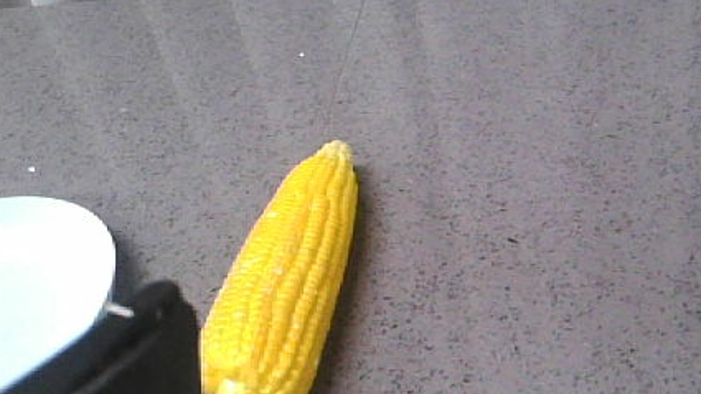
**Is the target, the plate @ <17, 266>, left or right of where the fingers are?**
left

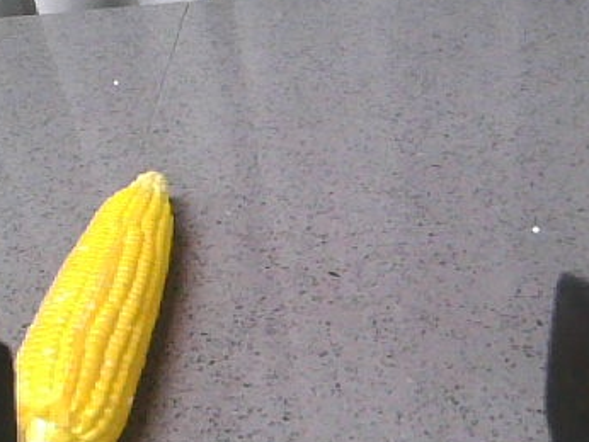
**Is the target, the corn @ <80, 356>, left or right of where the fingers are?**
left

